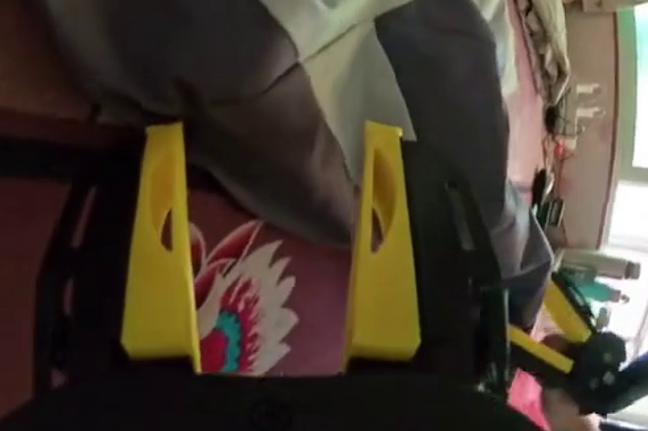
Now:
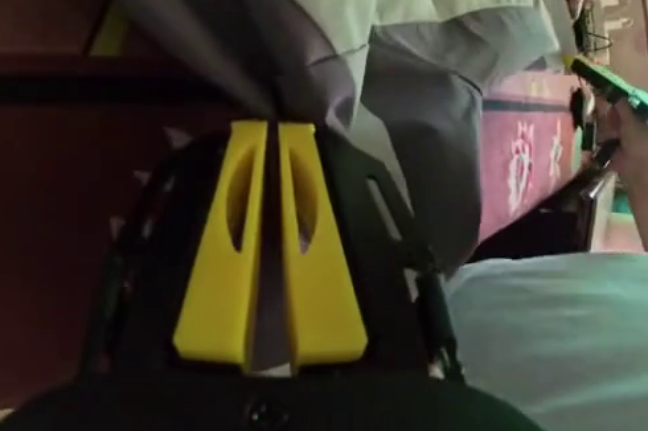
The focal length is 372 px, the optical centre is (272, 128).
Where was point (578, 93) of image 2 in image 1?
[541, 173]
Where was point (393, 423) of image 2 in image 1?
on the gripper
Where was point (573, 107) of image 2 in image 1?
[534, 187]
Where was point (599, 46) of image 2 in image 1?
[568, 132]
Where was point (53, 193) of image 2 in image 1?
[17, 283]
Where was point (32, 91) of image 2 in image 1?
[2, 157]
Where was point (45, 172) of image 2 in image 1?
[10, 259]
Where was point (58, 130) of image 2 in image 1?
[31, 210]
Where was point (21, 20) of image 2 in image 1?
out of view
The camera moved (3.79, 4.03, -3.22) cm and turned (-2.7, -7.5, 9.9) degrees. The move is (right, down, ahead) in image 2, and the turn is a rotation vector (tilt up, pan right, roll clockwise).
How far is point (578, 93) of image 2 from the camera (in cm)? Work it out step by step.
In image 1: (541, 173)
Lens distortion: too large to triangulate
Depth ≈ 83.2 cm
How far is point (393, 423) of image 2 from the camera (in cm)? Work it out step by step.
In image 1: it moves with the camera, so can't triangulate
Depth ≈ 4.4 cm
